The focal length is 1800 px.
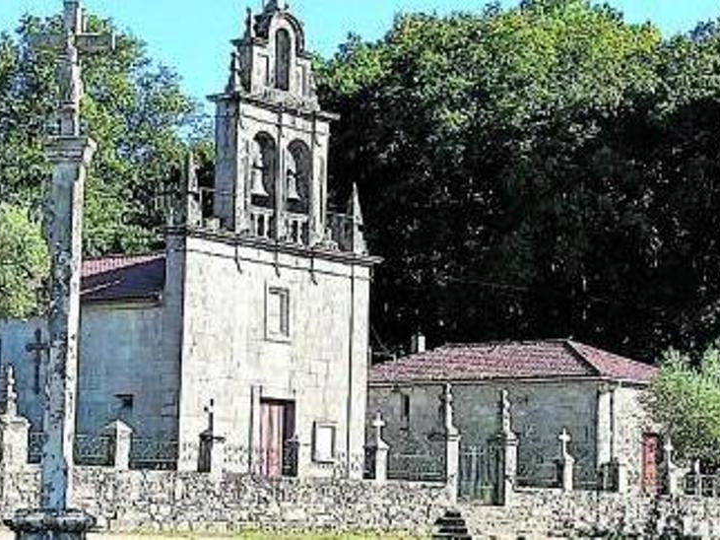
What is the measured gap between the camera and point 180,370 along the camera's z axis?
38.7 meters

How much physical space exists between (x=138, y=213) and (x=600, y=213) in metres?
17.8

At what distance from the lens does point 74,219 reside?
17293 millimetres

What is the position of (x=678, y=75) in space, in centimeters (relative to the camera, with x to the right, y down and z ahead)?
(1025, -628, 5884)

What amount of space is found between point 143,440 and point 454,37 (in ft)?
96.1

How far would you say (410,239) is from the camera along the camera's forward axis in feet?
200

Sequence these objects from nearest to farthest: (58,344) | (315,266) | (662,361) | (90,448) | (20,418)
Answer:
(58,344) → (20,418) → (90,448) → (315,266) → (662,361)

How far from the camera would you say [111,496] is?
30823 millimetres

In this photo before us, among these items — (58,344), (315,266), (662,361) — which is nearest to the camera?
(58,344)

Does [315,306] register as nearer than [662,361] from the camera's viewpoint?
Yes

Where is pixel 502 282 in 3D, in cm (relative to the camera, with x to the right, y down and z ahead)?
(451, 39, 5744)

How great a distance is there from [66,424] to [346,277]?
26.4 meters

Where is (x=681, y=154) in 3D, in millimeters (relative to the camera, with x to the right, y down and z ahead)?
(10079, -3639, 57356)

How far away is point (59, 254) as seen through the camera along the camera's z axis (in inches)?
680

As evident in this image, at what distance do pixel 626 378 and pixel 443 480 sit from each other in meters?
10.0

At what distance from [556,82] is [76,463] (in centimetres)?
3292

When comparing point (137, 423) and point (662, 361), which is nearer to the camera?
point (137, 423)

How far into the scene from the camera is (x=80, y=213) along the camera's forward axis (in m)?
17.3

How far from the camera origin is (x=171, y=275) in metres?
39.2

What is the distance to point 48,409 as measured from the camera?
17.0 metres

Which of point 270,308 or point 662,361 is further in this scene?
point 662,361

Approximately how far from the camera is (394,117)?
6098 cm

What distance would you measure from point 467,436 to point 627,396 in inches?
168
